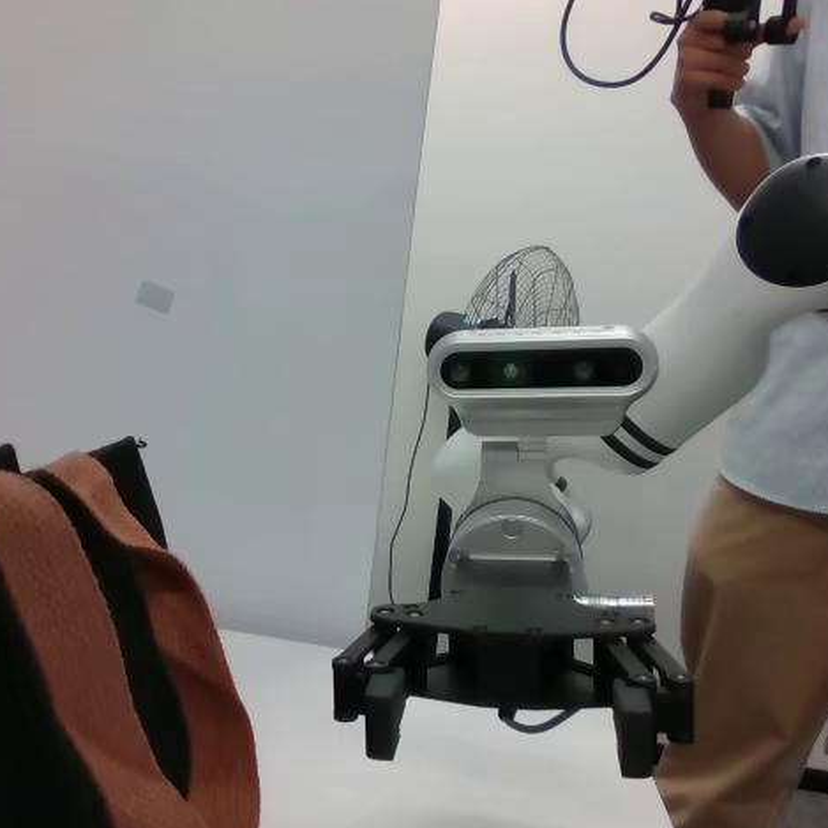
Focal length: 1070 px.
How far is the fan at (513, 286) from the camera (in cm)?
263.0
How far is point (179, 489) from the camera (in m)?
0.907
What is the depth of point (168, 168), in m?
0.900
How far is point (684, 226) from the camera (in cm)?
264.3
